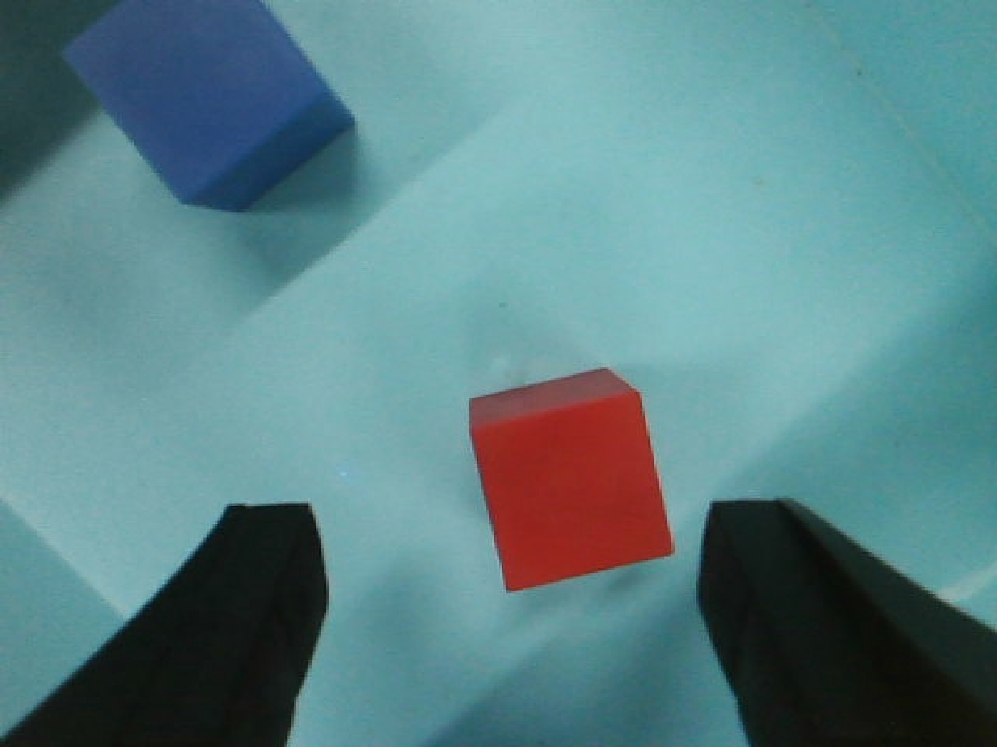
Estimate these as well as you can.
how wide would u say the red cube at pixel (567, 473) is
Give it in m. about 0.036 meters
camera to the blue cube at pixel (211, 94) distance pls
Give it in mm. about 146 millimeters
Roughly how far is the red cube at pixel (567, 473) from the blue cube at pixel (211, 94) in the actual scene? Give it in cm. about 10.2 centimeters
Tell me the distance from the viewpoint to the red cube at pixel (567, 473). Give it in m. about 0.159 meters
